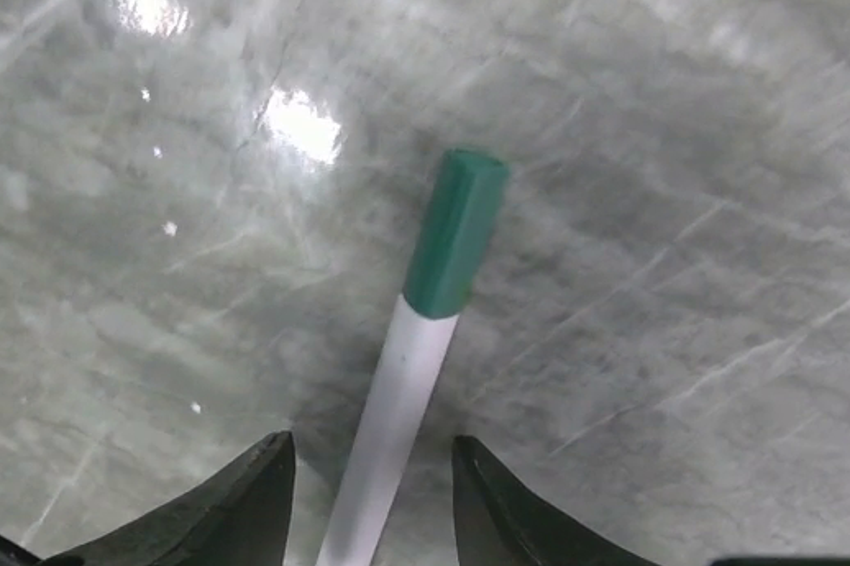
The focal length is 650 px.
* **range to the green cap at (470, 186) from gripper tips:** 6.4cm
